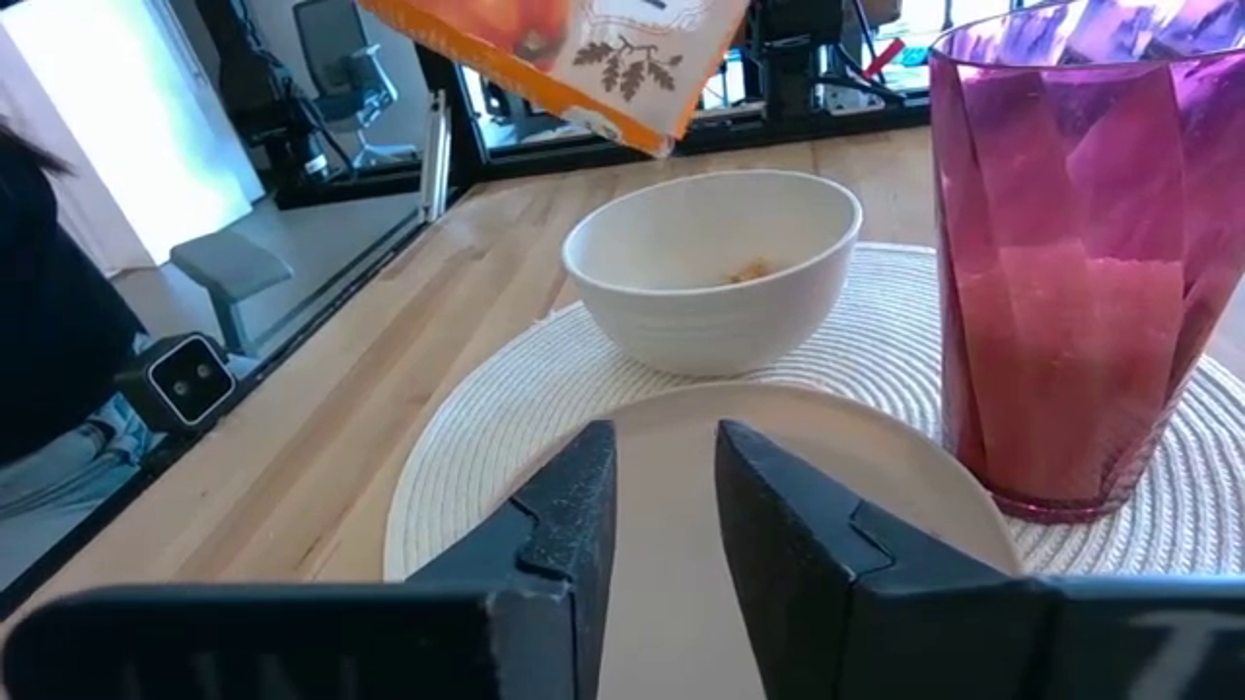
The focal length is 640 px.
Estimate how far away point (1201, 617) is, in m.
0.035
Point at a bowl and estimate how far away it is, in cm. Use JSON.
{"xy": [654, 251], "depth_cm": 38.4}
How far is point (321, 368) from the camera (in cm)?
42.7
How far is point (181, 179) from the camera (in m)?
3.152
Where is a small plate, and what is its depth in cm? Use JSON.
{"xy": [675, 638], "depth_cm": 21.1}
